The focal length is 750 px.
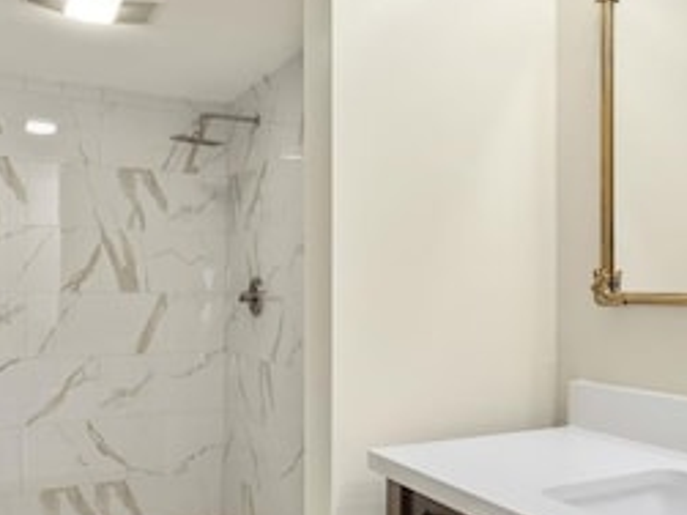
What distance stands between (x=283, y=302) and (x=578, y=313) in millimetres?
1837

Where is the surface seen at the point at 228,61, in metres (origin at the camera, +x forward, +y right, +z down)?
(3.48, -0.46, -0.84)

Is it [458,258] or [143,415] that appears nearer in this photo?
[458,258]

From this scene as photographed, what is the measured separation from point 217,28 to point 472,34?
1.53m

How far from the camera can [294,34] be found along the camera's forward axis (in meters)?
3.11

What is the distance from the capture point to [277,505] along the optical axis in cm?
339

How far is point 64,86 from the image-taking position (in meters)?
3.99

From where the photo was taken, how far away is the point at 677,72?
159cm

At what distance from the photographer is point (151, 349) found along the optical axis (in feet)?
13.4

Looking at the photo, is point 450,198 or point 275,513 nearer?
point 450,198

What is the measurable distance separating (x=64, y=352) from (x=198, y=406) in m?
0.69

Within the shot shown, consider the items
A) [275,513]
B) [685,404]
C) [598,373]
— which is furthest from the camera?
[275,513]

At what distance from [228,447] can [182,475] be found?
0.87ft

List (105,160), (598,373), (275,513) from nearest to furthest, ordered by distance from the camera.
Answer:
(598,373), (275,513), (105,160)

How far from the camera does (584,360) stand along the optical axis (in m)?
1.78

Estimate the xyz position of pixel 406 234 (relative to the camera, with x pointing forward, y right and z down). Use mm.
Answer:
(1691, 152, -49)

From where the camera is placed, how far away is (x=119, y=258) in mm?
4046

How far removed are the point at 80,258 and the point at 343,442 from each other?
272 cm

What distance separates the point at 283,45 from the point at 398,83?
1.65 meters

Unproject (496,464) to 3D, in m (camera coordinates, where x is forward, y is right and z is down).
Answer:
(1.41, 0.30, 0.40)

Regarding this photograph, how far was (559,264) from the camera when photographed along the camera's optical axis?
1874 millimetres

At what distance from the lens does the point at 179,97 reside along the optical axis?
4.12 meters
